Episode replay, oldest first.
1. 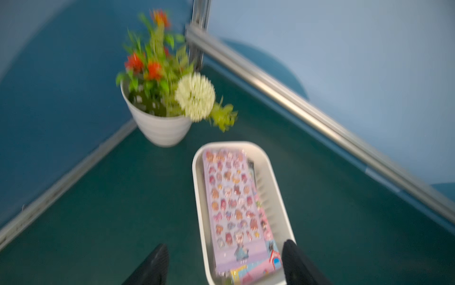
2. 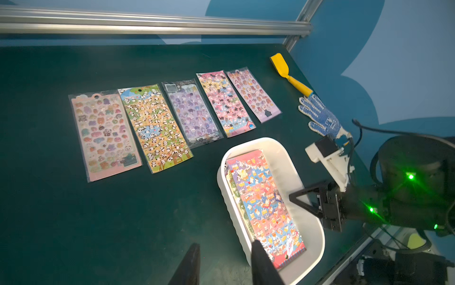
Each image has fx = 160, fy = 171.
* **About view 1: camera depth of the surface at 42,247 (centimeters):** 23
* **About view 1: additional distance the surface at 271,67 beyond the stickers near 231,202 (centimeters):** 16
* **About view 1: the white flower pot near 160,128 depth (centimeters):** 27
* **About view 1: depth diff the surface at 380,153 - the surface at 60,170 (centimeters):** 15
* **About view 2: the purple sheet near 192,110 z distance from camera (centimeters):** 43
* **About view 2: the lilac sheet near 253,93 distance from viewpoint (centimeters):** 52
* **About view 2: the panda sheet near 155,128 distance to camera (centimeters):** 38
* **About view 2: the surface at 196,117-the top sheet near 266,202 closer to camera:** top sheet near 266,202
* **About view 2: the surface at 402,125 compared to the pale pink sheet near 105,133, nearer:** pale pink sheet near 105,133
